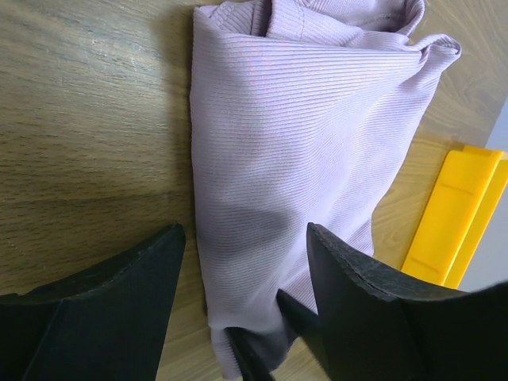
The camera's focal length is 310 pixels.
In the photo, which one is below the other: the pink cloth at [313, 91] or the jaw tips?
In the photo, the jaw tips are below the pink cloth at [313, 91].
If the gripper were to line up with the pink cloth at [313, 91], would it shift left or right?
Confirmed: right.
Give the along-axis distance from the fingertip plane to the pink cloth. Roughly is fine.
Approximately 33 millimetres.
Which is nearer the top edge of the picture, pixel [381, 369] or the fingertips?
The fingertips are nearer the top of the picture than pixel [381, 369].
